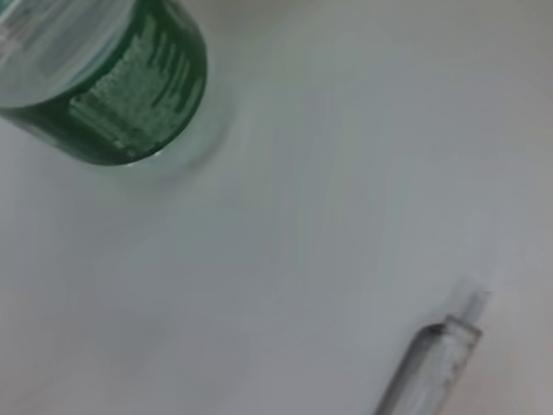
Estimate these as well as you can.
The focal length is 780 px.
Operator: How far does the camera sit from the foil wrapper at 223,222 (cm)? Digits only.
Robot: Not found.
